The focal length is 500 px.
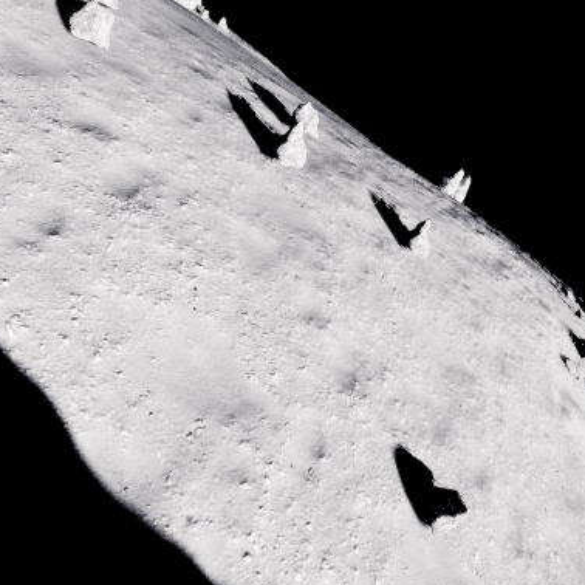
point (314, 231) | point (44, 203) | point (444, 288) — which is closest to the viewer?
point (44, 203)

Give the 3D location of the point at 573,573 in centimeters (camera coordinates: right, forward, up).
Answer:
(499, 904, -508)

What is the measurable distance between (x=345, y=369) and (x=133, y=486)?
3968 mm

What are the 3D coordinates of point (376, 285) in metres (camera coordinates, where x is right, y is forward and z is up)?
(1.53, 9.63, 0.08)

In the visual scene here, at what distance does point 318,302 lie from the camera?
314 inches

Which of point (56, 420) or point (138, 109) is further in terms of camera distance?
point (138, 109)

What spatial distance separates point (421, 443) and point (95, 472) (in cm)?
533

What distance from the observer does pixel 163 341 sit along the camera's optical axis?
17.9 feet

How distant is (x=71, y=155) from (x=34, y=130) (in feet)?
1.65

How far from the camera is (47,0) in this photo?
813cm

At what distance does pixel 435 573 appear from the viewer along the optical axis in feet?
21.1

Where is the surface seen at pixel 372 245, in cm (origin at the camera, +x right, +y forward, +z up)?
(157, 1062, 91)

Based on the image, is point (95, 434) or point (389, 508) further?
point (389, 508)

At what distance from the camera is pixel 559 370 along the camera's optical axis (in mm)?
15102

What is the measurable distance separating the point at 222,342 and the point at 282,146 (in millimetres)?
4797

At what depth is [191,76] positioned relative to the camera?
391 inches

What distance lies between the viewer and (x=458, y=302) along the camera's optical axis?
1210 cm

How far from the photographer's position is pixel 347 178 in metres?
12.0

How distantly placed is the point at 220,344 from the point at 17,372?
8.03ft

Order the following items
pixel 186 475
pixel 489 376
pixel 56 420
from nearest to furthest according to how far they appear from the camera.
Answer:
pixel 56 420 → pixel 186 475 → pixel 489 376

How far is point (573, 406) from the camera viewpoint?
14307mm

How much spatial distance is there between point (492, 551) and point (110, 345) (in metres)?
6.60
